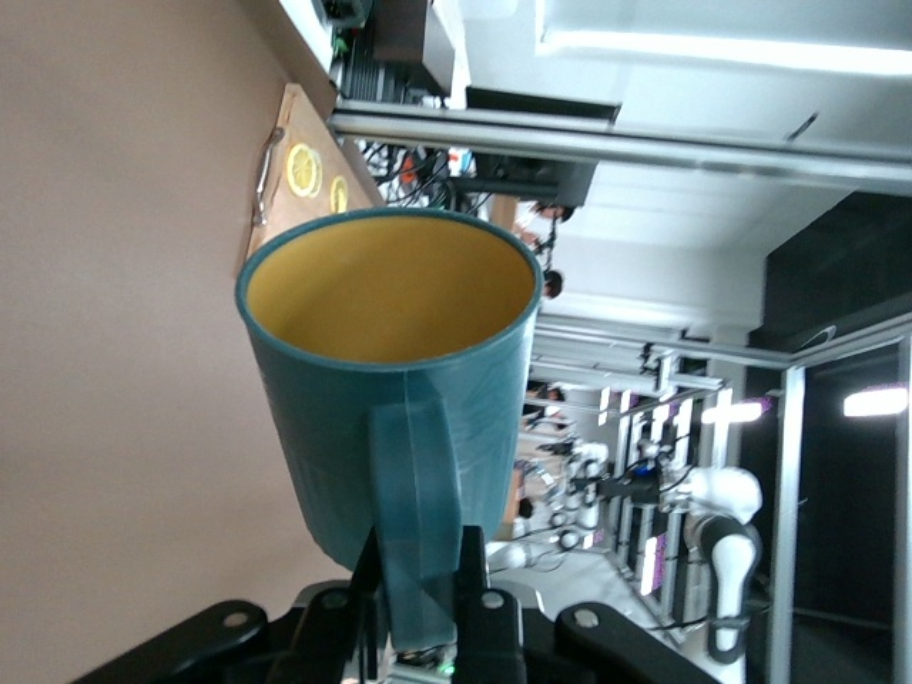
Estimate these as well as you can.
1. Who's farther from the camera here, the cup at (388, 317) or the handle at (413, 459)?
the cup
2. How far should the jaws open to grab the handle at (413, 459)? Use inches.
0.7 in
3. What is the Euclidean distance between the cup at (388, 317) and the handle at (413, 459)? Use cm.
8.2 cm
